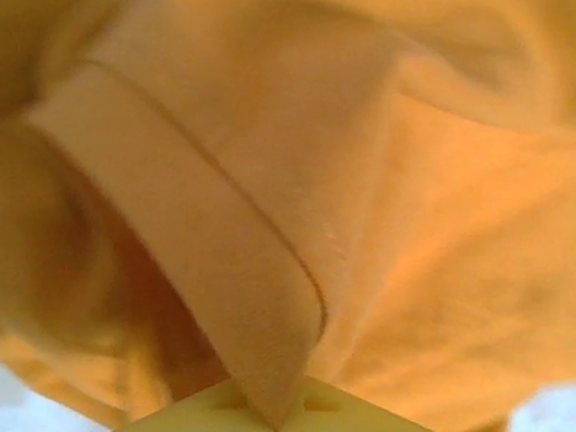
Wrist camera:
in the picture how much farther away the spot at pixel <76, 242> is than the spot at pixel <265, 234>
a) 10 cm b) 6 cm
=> b
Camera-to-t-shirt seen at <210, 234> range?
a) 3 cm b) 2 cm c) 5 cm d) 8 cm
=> d
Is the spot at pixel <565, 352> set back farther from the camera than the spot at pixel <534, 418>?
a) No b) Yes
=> a
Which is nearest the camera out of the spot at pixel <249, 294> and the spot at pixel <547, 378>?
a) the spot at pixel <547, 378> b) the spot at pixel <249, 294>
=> b
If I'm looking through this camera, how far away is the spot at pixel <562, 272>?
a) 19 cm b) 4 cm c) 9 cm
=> a
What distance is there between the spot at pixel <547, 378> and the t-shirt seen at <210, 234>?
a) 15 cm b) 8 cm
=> a
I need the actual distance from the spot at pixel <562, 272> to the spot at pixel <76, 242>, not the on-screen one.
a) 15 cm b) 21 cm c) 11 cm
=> a
